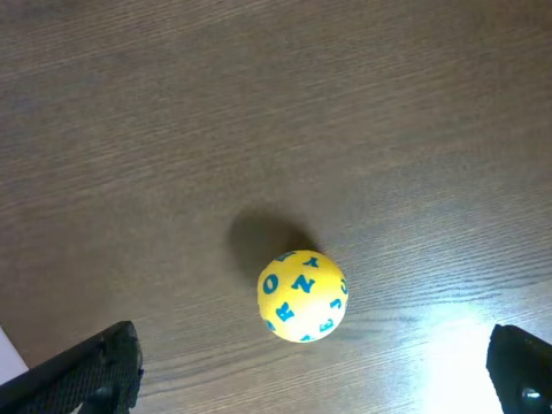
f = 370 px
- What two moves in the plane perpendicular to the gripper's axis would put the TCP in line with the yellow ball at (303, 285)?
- left by 1.1 centimeters, then down by 8.0 centimeters
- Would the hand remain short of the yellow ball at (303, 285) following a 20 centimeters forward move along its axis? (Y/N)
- N
